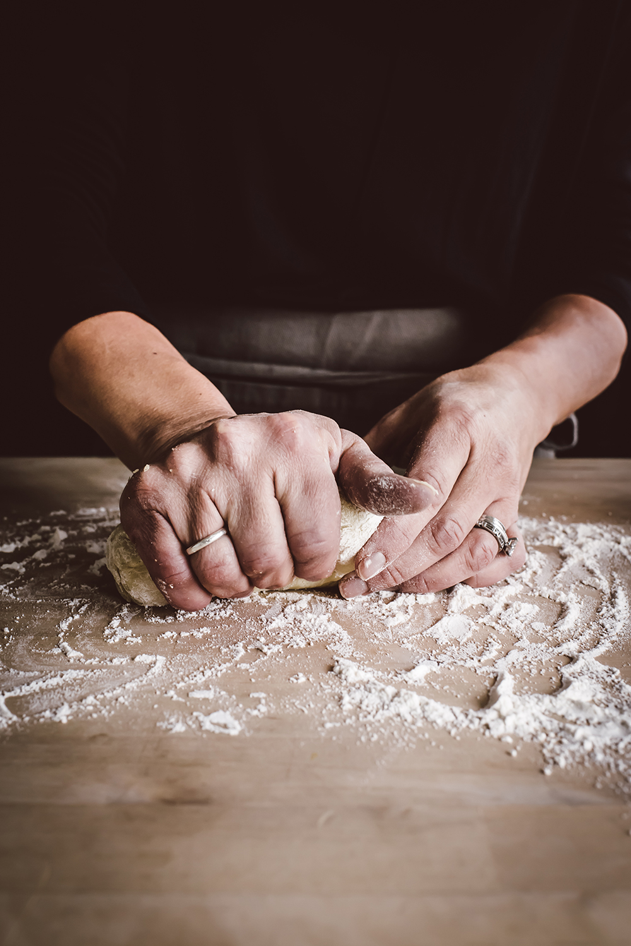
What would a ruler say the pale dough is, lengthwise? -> That's around 180 millimetres.
